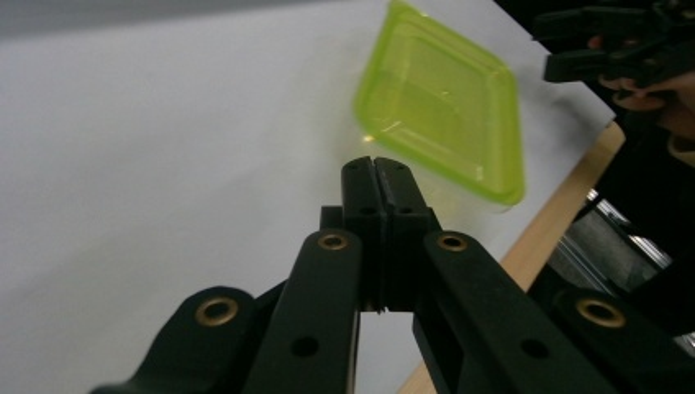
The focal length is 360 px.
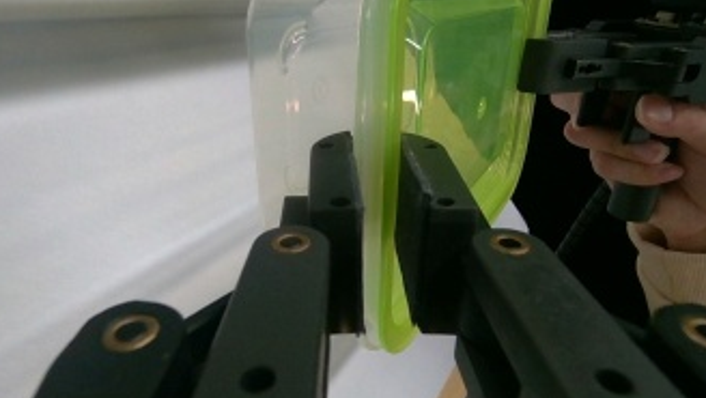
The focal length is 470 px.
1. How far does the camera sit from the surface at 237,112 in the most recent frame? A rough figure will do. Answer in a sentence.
The surface at 237,112 in the most recent frame appears at a camera distance of 29cm.
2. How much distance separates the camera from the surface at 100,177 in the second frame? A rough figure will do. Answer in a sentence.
From where the picture was taken, the surface at 100,177 in the second frame is about 21cm away.
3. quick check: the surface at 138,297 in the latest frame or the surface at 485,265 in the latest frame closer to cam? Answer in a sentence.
Comparing the surface at 138,297 in the latest frame and the surface at 485,265 in the latest frame, the smaller distance from the camera belongs to the surface at 485,265 in the latest frame.
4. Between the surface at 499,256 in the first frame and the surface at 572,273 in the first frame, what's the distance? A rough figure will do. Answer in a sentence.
The surface at 499,256 in the first frame and the surface at 572,273 in the first frame sit about 113cm from each other.
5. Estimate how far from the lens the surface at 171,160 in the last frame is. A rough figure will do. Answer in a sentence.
The surface at 171,160 in the last frame has a depth from the camera of 24cm.
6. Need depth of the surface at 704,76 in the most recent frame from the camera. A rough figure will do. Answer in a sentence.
Along the camera's viewing axis, the surface at 704,76 in the most recent frame is 21cm out.
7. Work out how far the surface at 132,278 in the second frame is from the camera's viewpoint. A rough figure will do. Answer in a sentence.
Along the camera's viewing axis, the surface at 132,278 in the second frame is 21cm out.
